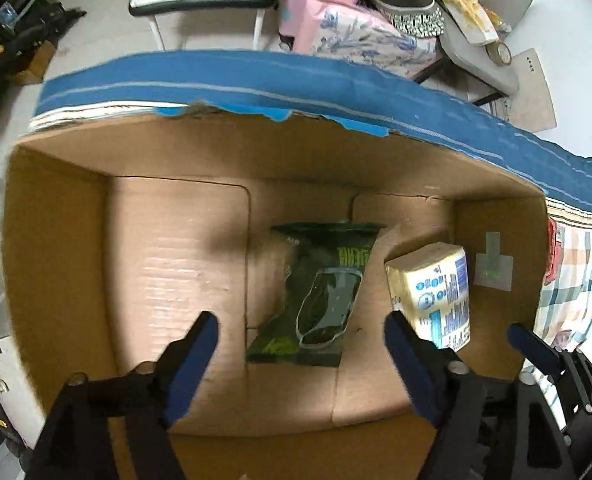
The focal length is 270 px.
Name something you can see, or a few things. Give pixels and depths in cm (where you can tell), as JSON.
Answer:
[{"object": "dark green packet", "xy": [319, 294], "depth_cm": 15.7}, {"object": "yellow tissue pack", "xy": [432, 289], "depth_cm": 17.2}, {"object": "cardboard box", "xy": [55, 250]}]

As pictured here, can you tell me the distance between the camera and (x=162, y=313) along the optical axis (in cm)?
18.1

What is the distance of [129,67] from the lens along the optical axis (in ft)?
0.544

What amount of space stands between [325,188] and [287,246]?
53 mm

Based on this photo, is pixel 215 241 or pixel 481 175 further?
pixel 215 241

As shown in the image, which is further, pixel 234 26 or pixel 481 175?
pixel 234 26

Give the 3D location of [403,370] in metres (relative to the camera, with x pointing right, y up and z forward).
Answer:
(0.043, -0.052, 0.091)

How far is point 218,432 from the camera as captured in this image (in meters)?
0.194

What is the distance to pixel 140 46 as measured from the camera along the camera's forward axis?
74.8 centimetres

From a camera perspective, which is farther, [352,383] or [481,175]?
[352,383]

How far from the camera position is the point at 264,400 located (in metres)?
0.201

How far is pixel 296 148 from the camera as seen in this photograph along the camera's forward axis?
119mm

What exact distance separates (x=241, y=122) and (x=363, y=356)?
0.212 m

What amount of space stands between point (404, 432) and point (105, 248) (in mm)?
324

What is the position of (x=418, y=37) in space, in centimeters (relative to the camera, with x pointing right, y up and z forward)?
(39.2, 65.9, 60.2)

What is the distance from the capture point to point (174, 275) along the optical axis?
0.595 ft

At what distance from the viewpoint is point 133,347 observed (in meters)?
0.176

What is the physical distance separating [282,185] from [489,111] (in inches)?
46.12
